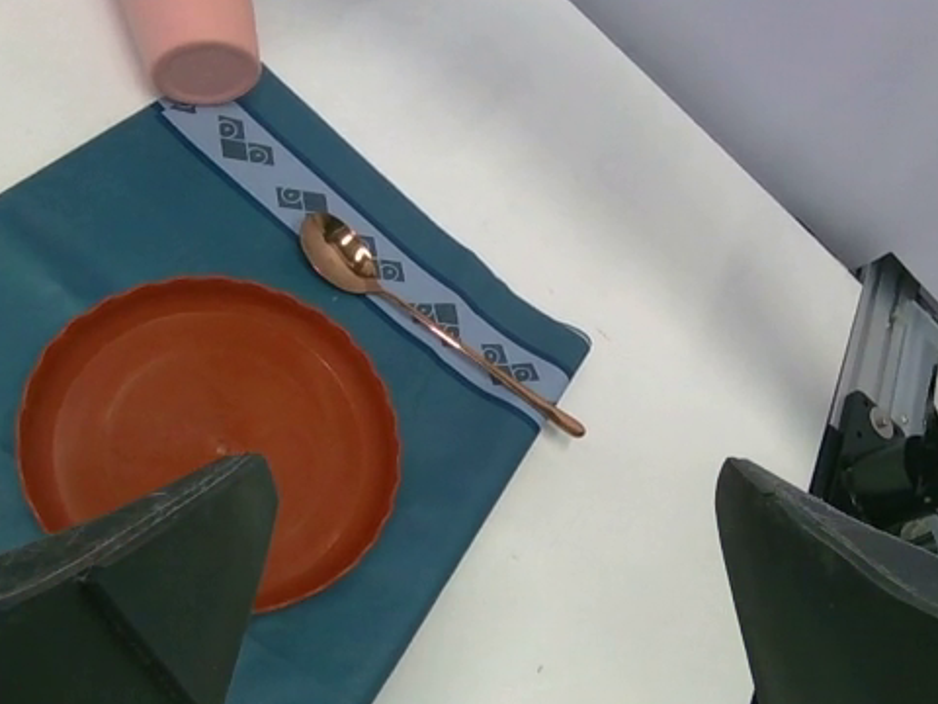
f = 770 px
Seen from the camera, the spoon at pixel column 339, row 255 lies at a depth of 44.5 centimeters.
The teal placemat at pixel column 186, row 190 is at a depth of 43.2 centimeters.
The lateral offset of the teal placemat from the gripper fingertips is 18.5 centimeters left.
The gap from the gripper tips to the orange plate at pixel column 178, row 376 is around 28.8 centimeters.
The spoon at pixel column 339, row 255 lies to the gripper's left.
